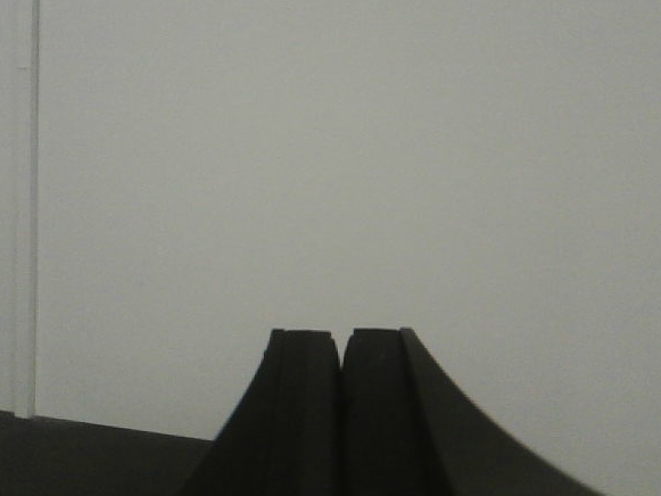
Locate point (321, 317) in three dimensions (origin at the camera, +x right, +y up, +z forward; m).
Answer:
(-0.013, -0.105, 0.847)

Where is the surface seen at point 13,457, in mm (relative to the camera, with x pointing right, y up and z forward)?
(-452, -299, 833)

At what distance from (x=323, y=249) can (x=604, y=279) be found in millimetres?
390

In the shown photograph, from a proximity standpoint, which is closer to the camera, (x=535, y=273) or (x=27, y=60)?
(x=535, y=273)

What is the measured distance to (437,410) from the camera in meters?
0.084

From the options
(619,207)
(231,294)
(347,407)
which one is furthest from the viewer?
(231,294)

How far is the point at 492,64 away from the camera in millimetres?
766

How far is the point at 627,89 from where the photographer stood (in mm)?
737

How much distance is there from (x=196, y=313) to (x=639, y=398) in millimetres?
645

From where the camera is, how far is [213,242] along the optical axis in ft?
2.850

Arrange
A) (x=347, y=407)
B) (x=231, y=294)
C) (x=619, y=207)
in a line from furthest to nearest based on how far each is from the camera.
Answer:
(x=231, y=294) → (x=619, y=207) → (x=347, y=407)

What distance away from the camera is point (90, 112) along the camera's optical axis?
0.890 meters

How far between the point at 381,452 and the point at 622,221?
2.558ft

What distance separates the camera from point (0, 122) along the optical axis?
922mm

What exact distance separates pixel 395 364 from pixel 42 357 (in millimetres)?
983

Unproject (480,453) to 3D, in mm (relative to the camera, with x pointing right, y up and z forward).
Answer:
(19, -26, 73)

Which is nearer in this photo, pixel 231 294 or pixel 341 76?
pixel 341 76

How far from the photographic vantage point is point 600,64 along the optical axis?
0.740m

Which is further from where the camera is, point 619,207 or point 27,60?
point 27,60

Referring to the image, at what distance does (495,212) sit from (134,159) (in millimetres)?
552

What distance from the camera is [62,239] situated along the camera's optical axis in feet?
3.013

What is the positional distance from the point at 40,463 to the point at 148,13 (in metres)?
0.676

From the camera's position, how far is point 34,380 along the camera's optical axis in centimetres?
94.9
